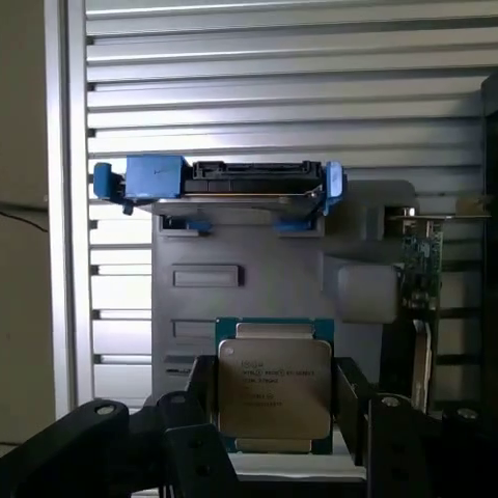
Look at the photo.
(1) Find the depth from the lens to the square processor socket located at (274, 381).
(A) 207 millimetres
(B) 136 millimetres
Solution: B
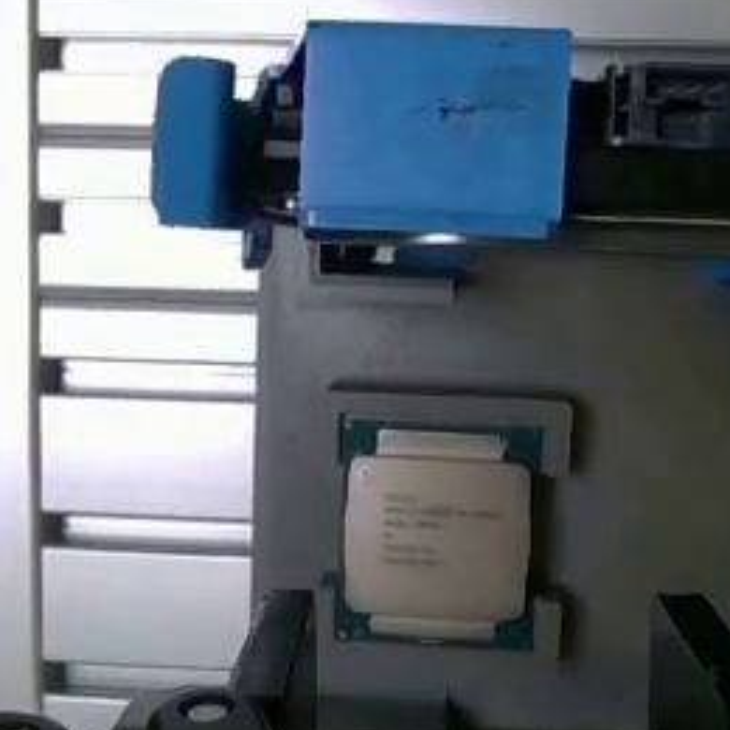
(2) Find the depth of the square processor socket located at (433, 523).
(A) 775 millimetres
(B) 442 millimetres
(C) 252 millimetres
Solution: C
